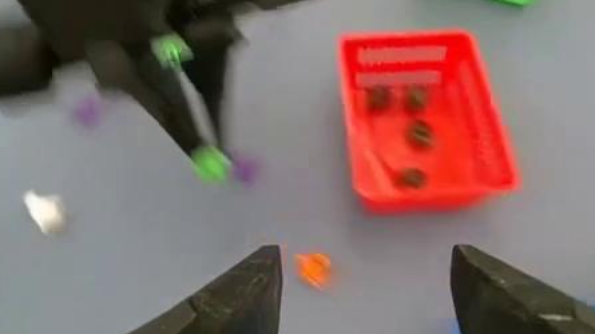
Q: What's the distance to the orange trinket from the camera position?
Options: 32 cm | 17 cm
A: 32 cm
